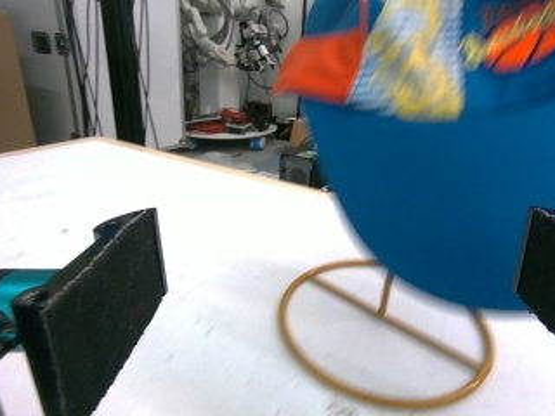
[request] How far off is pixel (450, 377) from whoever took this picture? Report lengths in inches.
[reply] I'd say 9.5 inches.
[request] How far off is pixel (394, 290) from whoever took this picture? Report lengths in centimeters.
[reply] About 32.7 centimeters.
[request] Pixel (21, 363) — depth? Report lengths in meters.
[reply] Looks like 0.246 meters.
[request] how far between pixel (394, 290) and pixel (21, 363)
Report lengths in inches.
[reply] roughly 10.9 inches
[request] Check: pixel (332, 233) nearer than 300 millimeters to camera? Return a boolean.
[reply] false
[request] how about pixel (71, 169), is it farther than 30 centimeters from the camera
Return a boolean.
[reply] true
